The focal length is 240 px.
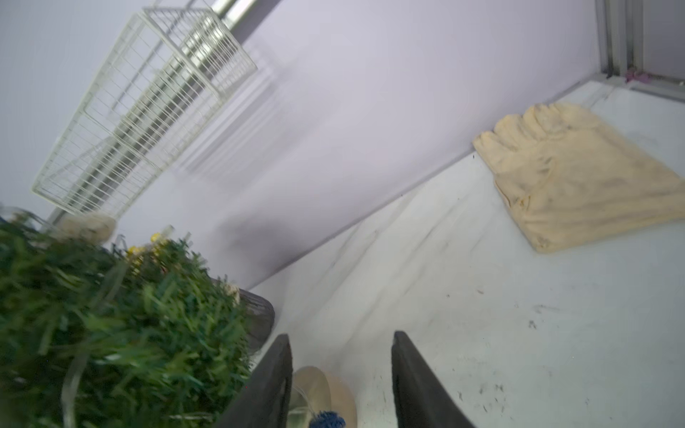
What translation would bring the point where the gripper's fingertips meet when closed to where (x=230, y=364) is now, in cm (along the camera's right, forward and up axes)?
(-7.8, 7.6, -5.3)

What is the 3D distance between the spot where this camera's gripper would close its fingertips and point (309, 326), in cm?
35.6

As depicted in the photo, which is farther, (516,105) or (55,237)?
(516,105)

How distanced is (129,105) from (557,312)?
630 millimetres

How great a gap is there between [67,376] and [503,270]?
0.37m

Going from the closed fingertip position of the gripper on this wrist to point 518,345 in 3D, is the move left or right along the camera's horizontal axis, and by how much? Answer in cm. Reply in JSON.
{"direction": "right", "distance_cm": 17.3}

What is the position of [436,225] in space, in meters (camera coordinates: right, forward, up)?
(0.155, 0.379, -0.025)

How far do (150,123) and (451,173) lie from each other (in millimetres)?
512

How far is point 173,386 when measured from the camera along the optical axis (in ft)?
0.49

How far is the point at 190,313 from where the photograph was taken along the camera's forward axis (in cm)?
15.9

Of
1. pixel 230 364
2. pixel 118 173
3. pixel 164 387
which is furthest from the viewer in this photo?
pixel 118 173

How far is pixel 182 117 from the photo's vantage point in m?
0.40

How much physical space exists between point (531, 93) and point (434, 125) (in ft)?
0.54

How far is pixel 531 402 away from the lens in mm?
203

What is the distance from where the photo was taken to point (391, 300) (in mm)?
347

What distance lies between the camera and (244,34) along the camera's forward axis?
34.6cm

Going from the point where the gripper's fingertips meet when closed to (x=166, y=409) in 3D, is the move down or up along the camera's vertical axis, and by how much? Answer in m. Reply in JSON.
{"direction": "down", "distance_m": 0.066}

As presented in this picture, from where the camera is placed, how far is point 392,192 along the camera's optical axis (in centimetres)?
50.9

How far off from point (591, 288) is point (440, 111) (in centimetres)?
30.7

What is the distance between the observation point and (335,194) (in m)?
0.51

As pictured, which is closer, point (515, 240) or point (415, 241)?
point (515, 240)

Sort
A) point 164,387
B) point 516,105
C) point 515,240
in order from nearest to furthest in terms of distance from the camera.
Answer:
point 164,387
point 515,240
point 516,105

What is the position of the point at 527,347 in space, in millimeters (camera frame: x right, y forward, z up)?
(178, 226, -122)

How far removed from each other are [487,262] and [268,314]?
390mm

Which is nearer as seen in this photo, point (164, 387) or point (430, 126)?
point (164, 387)

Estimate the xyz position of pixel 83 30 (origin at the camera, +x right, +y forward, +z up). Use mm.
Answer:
(-360, 337, 235)

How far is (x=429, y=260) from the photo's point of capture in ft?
1.14
